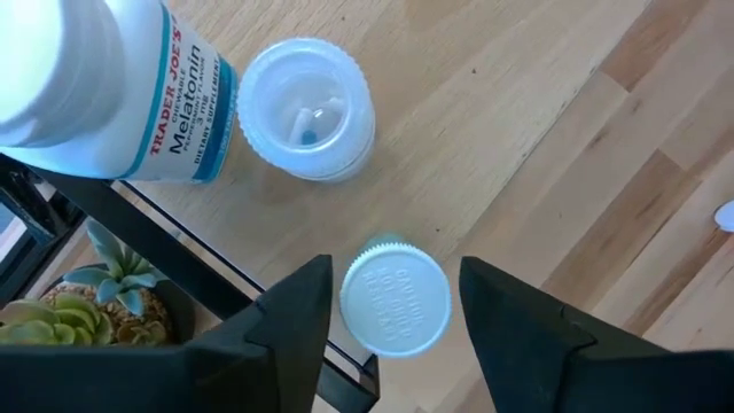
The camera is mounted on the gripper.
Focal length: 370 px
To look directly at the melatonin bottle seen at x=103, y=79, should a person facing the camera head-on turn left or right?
right
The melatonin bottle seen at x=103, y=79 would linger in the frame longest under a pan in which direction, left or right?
left
